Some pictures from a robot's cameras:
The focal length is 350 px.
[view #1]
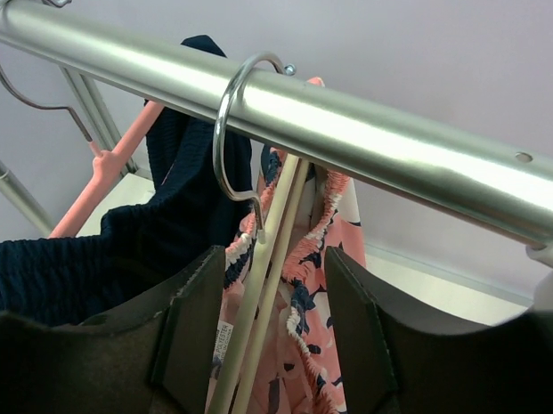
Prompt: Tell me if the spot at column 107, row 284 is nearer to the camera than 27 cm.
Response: Yes.

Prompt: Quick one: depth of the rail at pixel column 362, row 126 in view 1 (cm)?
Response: Around 8 cm.

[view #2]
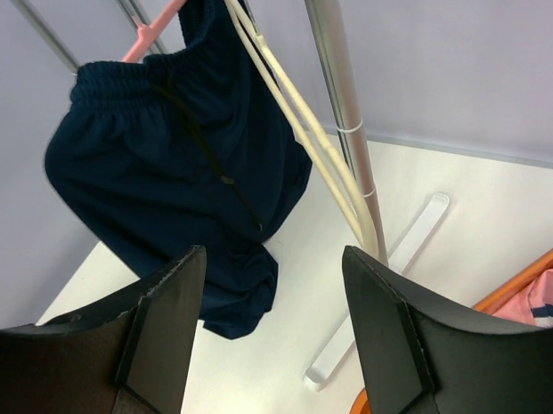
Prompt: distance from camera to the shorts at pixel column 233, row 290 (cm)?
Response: Around 52 cm.

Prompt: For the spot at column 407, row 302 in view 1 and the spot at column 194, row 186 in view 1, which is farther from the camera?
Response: The spot at column 194, row 186 in view 1.

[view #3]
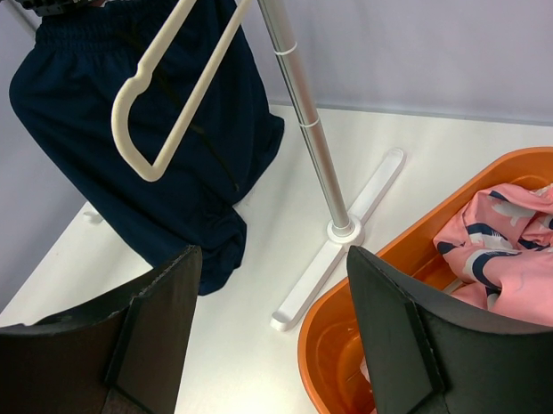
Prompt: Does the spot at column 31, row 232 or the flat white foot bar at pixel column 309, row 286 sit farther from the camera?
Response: The spot at column 31, row 232.

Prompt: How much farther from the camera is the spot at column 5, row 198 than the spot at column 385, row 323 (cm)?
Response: Around 60 cm.

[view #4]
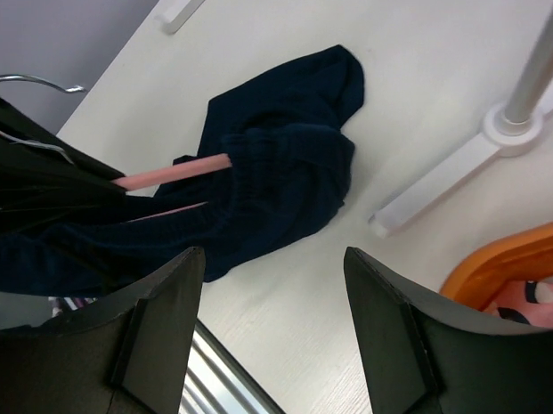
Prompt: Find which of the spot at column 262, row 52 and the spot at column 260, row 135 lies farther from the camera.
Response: The spot at column 262, row 52.

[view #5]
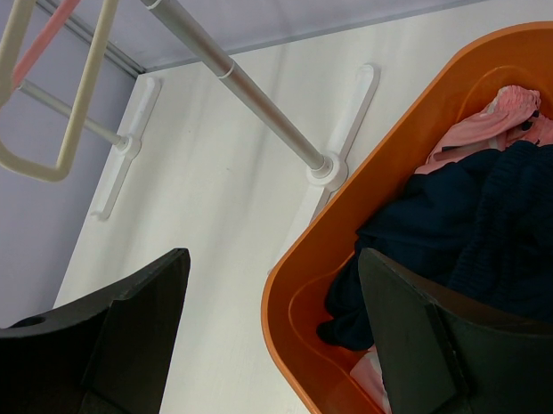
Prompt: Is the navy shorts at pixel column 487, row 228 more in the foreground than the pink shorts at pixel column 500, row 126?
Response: Yes.

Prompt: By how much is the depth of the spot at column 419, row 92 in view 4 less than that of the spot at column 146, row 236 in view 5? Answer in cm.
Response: 27 cm.

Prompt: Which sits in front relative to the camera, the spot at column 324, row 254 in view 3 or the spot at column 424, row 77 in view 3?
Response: The spot at column 324, row 254 in view 3.

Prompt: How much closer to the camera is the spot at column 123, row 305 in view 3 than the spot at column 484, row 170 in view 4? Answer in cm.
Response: 30 cm.

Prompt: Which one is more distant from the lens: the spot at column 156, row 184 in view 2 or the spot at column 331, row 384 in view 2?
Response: The spot at column 331, row 384 in view 2.

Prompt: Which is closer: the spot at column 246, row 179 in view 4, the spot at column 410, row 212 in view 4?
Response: The spot at column 246, row 179 in view 4.

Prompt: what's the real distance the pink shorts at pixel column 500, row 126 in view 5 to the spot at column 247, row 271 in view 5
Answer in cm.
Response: Around 39 cm.

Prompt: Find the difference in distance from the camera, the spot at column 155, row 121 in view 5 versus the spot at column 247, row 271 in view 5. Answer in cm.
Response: Around 27 cm.

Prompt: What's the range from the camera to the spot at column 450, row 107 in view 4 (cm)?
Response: Around 42 cm.

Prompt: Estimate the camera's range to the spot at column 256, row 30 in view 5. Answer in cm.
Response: Around 72 cm.

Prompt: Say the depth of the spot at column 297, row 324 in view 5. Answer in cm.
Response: Around 37 cm.

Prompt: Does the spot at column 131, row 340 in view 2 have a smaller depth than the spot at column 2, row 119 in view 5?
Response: Yes.

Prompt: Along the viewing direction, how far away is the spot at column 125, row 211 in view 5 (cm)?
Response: Around 77 cm.

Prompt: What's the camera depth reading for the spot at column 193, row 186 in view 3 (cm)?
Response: Around 54 cm.

